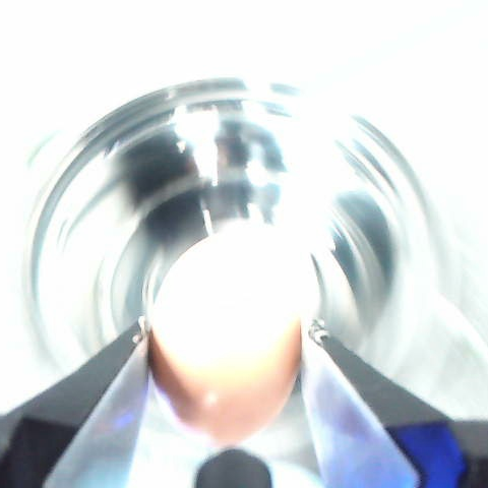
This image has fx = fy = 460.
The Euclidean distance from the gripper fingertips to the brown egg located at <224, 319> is 1.5 cm.
